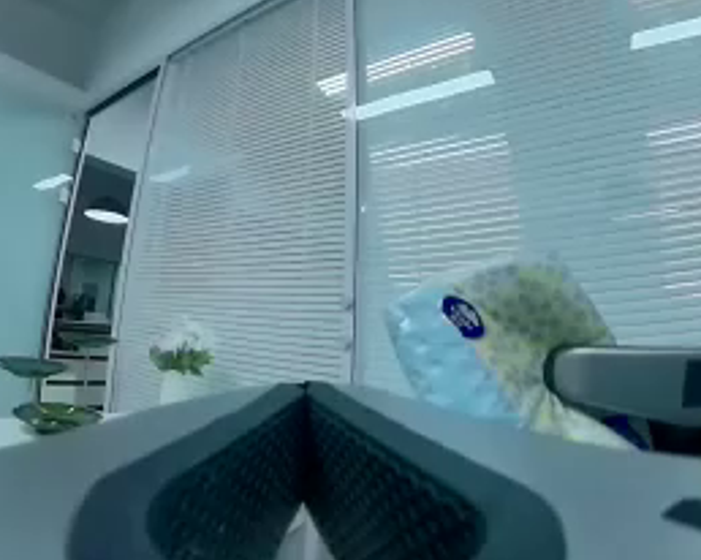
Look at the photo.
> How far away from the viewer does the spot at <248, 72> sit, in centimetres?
About 146.6 cm.
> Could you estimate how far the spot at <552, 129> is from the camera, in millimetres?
About 900 mm.
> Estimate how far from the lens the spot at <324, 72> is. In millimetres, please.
About 1254 mm.
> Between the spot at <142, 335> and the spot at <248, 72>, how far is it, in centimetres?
About 116.0 cm.
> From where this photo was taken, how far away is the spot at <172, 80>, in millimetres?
About 1766 mm.
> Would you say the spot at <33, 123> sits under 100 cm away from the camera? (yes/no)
No.
